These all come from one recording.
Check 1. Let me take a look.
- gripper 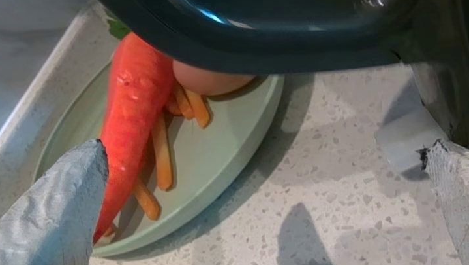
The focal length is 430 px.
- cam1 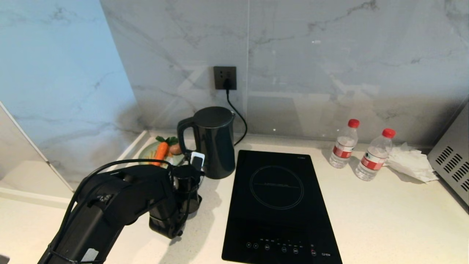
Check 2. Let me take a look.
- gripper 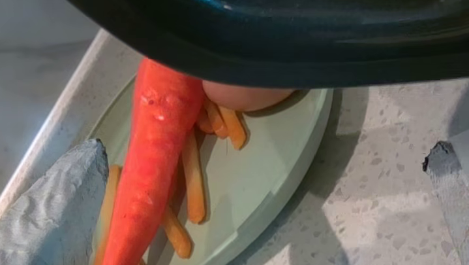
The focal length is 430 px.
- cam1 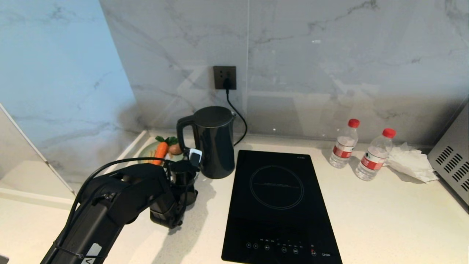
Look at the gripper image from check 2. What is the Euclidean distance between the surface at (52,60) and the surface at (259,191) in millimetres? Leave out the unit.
257

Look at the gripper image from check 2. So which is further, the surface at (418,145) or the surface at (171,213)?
surface at (171,213)

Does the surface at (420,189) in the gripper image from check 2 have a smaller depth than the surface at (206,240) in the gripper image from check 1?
yes

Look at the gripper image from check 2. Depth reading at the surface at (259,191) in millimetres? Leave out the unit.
206

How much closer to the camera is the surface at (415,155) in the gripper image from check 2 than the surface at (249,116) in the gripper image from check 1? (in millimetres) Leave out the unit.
83

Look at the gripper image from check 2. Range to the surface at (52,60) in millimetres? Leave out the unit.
375

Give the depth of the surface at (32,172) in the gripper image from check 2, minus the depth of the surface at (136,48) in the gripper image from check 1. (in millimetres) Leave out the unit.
52

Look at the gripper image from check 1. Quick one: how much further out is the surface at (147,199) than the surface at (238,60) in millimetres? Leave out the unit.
152

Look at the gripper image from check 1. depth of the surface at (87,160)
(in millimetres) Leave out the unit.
113

